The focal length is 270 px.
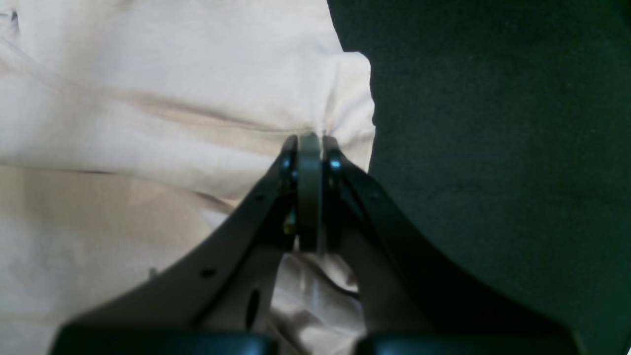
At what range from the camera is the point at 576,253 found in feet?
0.59

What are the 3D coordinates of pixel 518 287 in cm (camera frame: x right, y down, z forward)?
(13.5, 7.3, 17.9)

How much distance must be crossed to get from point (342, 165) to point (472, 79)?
11.5cm

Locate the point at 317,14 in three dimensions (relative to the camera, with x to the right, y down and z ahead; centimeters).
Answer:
(0.1, -8.5, 13.9)

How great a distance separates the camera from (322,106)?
13.1 cm

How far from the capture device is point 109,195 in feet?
0.46

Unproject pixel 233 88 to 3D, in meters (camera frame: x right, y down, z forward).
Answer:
(-0.040, -0.043, 0.131)

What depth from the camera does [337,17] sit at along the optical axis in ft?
0.48

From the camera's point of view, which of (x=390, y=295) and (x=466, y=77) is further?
(x=466, y=77)

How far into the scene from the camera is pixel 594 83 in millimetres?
164

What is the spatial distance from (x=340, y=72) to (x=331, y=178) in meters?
0.06

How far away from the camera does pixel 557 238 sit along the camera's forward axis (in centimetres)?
17.7

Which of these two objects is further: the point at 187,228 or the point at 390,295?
the point at 187,228

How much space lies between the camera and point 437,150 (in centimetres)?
16.2

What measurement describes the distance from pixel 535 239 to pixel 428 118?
4.30 inches

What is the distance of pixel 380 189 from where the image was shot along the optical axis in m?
0.09

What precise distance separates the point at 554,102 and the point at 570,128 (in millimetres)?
20

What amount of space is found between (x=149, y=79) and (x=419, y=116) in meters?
0.14

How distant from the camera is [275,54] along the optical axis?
0.13 m

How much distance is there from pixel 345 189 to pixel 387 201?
0.048 ft
